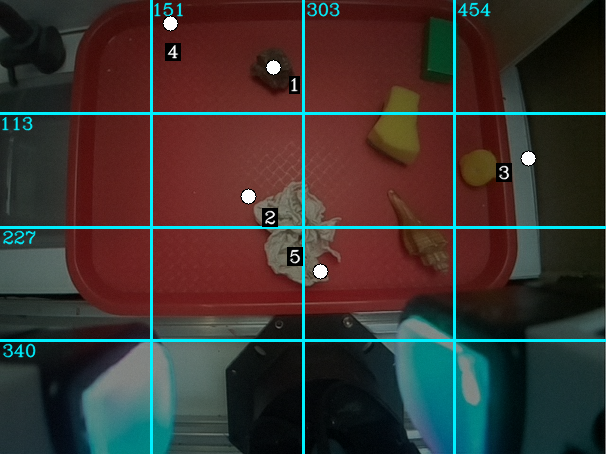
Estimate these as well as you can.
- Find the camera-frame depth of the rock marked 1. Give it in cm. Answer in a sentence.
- As far as I can tell, the rock marked 1 is 28.9 centimeters from the camera.
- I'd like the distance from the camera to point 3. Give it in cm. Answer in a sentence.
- From the lens, point 3 is about 31.2 centimeters away.
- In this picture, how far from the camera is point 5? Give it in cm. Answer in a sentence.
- Point 5 lies at roughly 28.8 centimeters from the camera.
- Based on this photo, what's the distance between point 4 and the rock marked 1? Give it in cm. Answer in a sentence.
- The segment joining point 4 and the rock marked 1 has a length of 12.3 centimeters.
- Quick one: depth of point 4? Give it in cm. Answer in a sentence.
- Seen from the camera, point 4 lies at a depth of 30.6 centimeters.
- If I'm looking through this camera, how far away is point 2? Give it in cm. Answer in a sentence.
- Along the camera's viewing axis, point 2 is 29.7 centimeters out.
